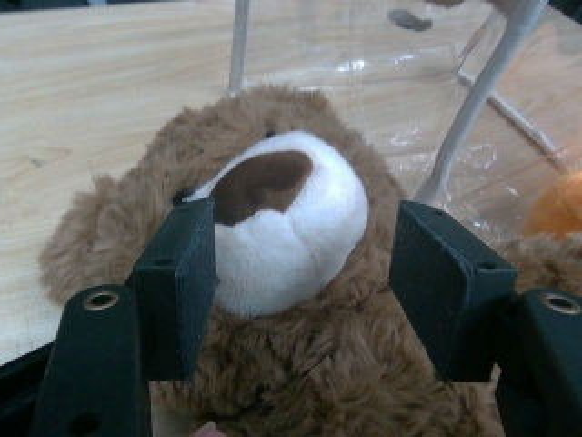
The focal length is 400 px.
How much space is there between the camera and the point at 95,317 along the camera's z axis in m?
0.062

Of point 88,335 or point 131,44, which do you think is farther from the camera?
point 131,44

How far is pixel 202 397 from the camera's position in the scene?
13.8cm

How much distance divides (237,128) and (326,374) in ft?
0.326

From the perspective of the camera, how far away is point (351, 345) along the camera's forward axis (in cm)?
13.4

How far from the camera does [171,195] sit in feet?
0.494

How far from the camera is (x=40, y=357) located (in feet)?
0.214

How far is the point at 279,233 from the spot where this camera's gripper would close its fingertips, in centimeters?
1.6

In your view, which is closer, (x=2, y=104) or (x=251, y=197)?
(x=251, y=197)

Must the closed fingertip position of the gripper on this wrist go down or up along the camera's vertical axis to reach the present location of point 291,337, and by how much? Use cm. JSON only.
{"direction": "down", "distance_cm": 3.3}

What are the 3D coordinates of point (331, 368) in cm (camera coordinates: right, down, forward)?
(1.3, 5.0, 13.2)

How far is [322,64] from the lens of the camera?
1.247 ft

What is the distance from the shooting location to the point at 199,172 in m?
0.155

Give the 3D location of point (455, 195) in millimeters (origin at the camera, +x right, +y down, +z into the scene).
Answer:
(122, -17, 300)

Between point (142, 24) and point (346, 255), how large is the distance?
1.148ft

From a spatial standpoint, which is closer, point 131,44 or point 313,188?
point 313,188

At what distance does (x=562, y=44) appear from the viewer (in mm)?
491

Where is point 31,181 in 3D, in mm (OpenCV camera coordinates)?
(-165, -24, 241)

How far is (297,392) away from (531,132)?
0.345 metres

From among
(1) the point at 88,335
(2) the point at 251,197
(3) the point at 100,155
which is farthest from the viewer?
(3) the point at 100,155

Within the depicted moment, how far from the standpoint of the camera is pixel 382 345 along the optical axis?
0.405 ft

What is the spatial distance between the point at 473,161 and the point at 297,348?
0.260 meters

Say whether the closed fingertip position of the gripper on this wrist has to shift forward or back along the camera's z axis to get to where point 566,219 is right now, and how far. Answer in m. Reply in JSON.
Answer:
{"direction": "forward", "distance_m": 0.088}

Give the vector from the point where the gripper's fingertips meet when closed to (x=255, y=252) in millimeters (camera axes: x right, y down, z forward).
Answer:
(-15, 3, 11)

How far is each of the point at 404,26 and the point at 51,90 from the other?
1.213 feet

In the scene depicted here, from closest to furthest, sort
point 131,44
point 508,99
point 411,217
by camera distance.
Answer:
1. point 411,217
2. point 131,44
3. point 508,99

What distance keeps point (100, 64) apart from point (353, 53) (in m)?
0.239
